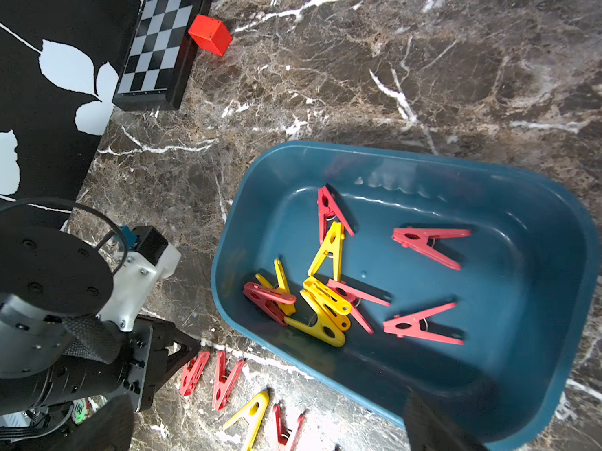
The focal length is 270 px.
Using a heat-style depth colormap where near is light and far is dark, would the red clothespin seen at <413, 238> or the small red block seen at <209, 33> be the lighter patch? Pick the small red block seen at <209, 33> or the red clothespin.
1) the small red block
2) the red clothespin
2)
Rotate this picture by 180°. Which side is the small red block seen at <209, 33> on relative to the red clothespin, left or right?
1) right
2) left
1)
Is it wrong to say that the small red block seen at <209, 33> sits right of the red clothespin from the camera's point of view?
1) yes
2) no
1)
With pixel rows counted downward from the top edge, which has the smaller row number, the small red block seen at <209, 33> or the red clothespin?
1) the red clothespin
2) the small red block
2)
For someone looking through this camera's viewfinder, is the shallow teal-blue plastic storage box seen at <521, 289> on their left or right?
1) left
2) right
2)
